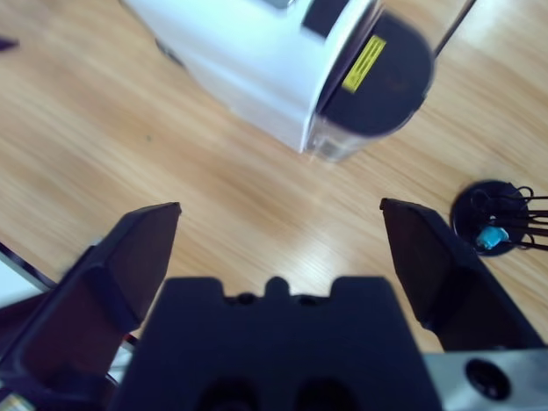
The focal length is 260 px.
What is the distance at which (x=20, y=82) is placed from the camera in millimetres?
417

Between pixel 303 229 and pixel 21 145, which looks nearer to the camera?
pixel 303 229

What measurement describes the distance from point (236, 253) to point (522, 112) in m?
0.462

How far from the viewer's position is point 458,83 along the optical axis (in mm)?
370

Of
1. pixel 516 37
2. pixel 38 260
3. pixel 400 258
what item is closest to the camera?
pixel 400 258

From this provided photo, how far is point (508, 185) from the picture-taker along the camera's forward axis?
0.358 meters

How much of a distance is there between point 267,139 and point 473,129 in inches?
11.66

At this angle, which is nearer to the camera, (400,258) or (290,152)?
(400,258)

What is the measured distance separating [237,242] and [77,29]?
16.29 inches

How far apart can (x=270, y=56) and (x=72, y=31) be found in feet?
1.351

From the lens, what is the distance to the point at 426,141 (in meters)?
0.374

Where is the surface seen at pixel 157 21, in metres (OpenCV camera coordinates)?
(-0.101, -0.161, 0.235)

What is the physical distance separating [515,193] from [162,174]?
51.1 centimetres

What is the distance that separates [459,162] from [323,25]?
1.030 feet

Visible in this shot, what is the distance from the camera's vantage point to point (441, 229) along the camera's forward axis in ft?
0.269

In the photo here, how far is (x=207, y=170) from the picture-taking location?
39.5 cm

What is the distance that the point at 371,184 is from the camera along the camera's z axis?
0.379m

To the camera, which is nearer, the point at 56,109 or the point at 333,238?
the point at 333,238

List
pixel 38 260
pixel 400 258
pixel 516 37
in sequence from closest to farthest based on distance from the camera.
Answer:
1. pixel 400 258
2. pixel 516 37
3. pixel 38 260

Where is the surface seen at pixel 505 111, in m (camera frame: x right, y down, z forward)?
(0.331, -0.134, 0.365)

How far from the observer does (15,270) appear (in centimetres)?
40.8

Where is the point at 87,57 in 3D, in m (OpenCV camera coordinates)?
(-0.286, -0.227, 0.409)

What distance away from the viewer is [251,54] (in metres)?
0.203
